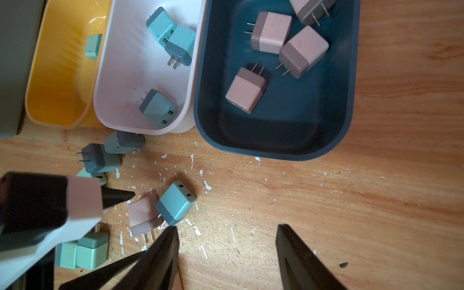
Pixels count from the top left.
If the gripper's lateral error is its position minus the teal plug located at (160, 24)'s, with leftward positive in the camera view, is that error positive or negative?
negative
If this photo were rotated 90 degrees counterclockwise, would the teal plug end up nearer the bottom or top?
bottom
